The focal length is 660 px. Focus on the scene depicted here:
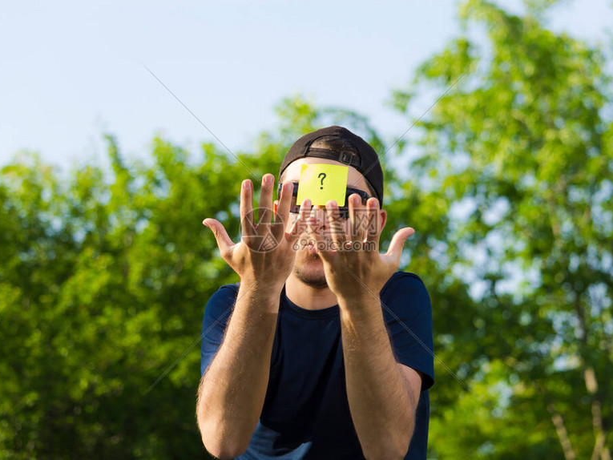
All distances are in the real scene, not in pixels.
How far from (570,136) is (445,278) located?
198 inches

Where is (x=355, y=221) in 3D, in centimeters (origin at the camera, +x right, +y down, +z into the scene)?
(15, -3, 208)

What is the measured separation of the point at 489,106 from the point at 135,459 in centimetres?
1322

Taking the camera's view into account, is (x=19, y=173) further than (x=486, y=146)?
Yes

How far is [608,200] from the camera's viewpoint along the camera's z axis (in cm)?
1813

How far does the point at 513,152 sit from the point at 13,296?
506 inches

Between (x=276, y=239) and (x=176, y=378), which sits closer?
(x=276, y=239)

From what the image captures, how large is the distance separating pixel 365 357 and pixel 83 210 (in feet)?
67.0

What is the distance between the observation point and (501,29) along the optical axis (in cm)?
1828

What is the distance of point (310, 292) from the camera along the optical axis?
9.55ft

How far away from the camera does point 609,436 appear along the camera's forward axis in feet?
61.5

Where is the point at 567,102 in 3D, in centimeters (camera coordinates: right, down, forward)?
(733, -356, 1838)

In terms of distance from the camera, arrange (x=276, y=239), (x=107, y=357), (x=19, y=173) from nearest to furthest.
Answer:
(x=276, y=239) → (x=107, y=357) → (x=19, y=173)

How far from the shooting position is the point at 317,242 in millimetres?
2205

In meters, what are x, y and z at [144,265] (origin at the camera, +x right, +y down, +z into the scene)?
(-4.32, 0.95, 17.50)

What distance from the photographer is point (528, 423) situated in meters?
22.7

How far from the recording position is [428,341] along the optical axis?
2864 mm

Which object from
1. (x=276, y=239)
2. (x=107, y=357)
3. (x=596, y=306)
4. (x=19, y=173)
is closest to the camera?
(x=276, y=239)

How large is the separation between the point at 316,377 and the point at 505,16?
705 inches

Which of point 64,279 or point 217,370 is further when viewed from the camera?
point 64,279

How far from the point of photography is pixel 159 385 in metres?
16.1

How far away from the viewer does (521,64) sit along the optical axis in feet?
59.8

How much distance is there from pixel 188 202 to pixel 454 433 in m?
13.6
